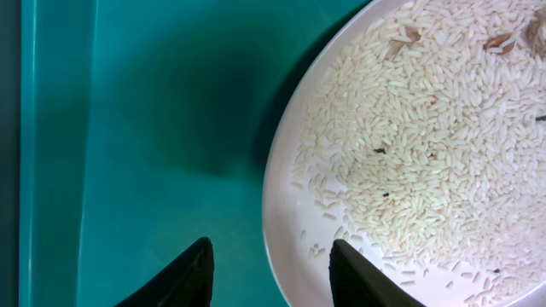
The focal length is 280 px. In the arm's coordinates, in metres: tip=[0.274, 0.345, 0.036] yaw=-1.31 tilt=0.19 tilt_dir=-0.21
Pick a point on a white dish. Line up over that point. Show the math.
White dish: at (291, 217)
Spot straight below the gripper: (264, 207)
Offset right in the picture ≈ 0.012 m
Offset up in the picture ≈ -0.002 m
Picture right, in the arm's axes = (cos(yaw), sin(yaw)) = (cos(-1.31), sin(-1.31)) = (0.258, -0.966)
Picture up, in the arm's axes = (-sin(yaw), cos(yaw)) = (0.966, 0.258)
Move = offset right * picture right + offset up * picture up = 0.012 * (0.258, -0.966) + (-0.002) * (0.966, 0.258) = (0.001, -0.012) m
Goal = tip + move = (0.274, 0.345) + (0.001, -0.012) = (0.275, 0.333) m
Length of the move = sqrt(0.001^2 + (-0.012)^2) = 0.012 m
Lined up already (within 0.02 m)? 0.012 < 0.02, so yes
